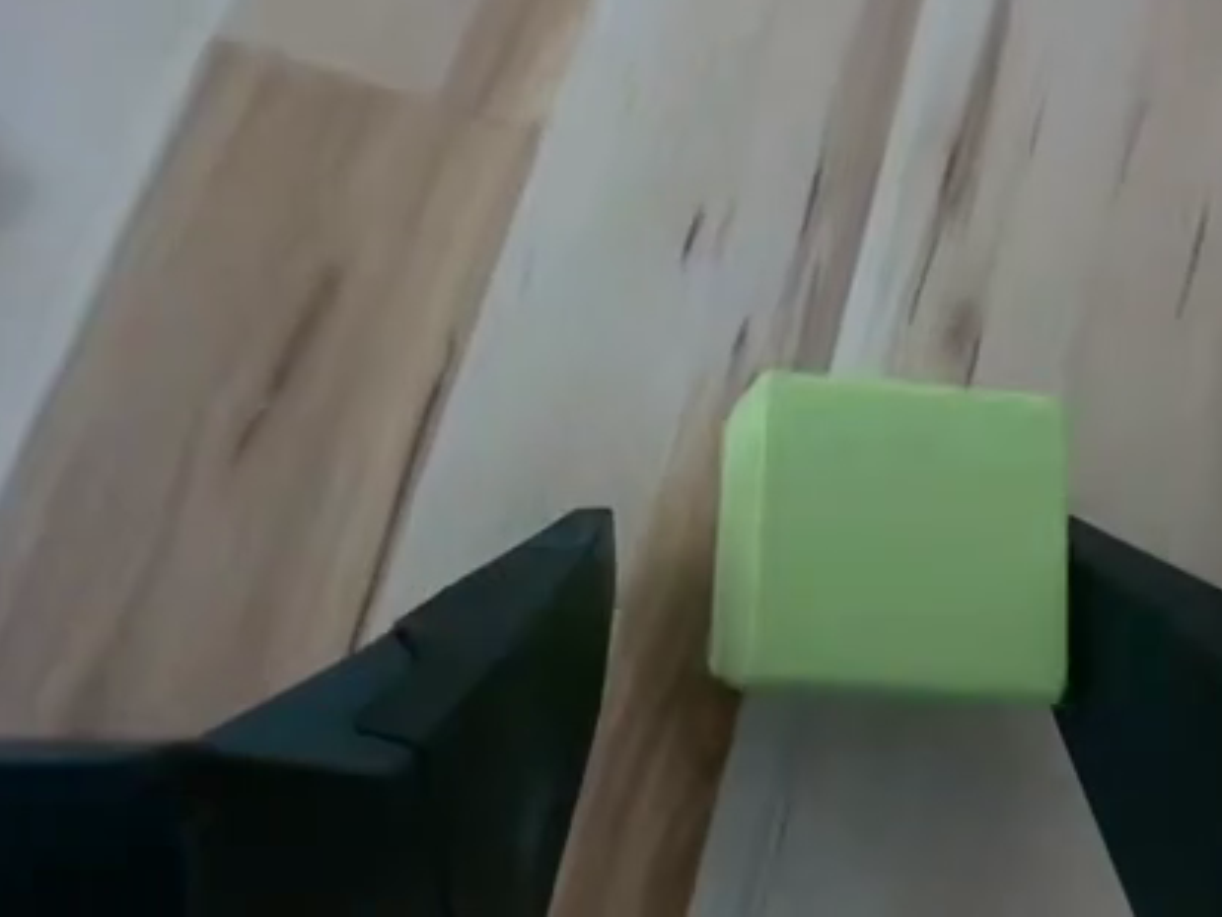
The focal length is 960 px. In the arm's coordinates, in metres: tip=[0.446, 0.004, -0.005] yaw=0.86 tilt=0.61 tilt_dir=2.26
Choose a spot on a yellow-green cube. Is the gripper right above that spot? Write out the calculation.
Yellow-green cube: pixel (892, 539)
Spot straight below the gripper: (837, 560)
Error right in the picture ~ 0.001 m
Error up in the picture ~ 0.001 m
Picture right, in the arm's axes = (cos(yaw), sin(yaw)) = (cos(0.86), sin(0.86)) = (0.652, 0.758)
Picture up, in the arm's axes = (-sin(yaw), cos(yaw)) = (-0.758, 0.652)
Move = error right * picture right + error up * picture up = 0.001 * (0.652, 0.758) + 0.001 * (-0.758, 0.652) = (0.000, 0.001) m
Goal = tip + move = (0.446, 0.004) + (0.000, 0.001) = (0.446, 0.005) m
Length of the move = sqrt(0.000**2 + 0.001**2) = 0.001 m
Lined up (within 0.02 m)? 0.001 < 0.02, so yes
